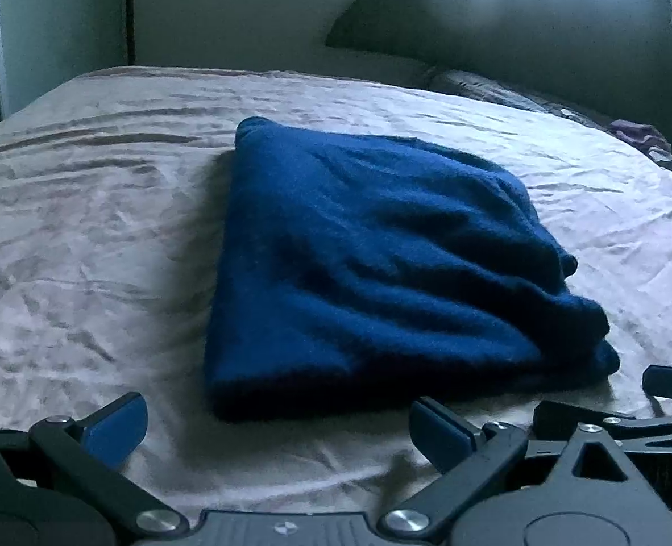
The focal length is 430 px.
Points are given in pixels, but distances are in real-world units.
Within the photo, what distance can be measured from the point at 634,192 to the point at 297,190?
0.55 meters

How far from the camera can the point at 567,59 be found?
137.8 cm

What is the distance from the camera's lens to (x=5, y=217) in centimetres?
23.9

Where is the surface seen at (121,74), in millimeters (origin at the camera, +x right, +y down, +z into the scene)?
(-377, -372, 639)

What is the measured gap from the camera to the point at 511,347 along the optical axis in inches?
7.50

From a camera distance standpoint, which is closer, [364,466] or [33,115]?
[364,466]

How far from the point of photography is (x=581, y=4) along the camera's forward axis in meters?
1.23

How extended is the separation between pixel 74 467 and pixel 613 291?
34.8cm

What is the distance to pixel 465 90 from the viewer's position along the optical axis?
1.14m

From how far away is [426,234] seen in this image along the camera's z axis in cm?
24.0

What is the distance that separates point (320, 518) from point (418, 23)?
164.4 cm

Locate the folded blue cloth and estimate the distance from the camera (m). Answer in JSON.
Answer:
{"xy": [363, 259], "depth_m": 0.214}

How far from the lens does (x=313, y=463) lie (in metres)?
0.15

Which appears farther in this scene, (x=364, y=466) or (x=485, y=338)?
(x=485, y=338)

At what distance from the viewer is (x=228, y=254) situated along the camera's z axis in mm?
191

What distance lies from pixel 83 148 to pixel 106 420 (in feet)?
1.14

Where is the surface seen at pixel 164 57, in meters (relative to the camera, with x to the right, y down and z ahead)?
(-0.641, -0.859, 1.400)

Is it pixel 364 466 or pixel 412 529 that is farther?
pixel 364 466
